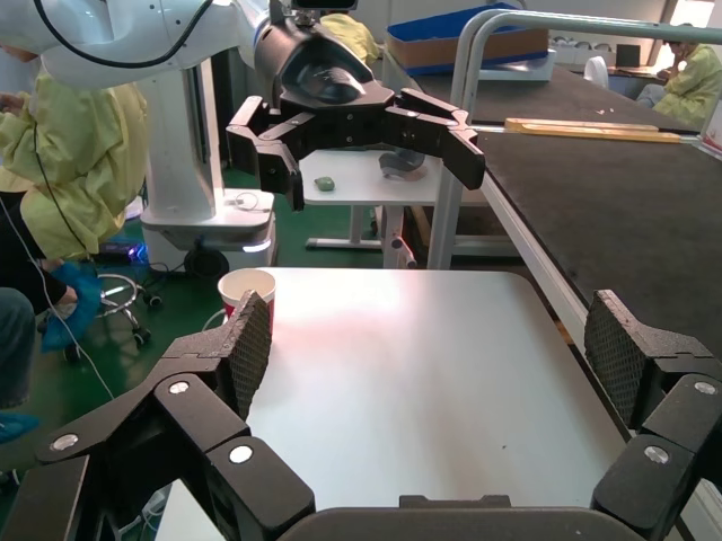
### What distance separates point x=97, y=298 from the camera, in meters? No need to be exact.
Approximately 1.70 meters.

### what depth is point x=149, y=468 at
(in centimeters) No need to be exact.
Approximately 10 centimeters.

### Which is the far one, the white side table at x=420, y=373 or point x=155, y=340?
Point x=155, y=340.

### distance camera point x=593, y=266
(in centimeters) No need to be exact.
Approximately 57 centimeters.

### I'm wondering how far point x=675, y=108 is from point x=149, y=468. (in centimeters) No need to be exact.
Approximately 431 centimeters.

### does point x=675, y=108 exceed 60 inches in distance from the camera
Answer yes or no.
Yes.

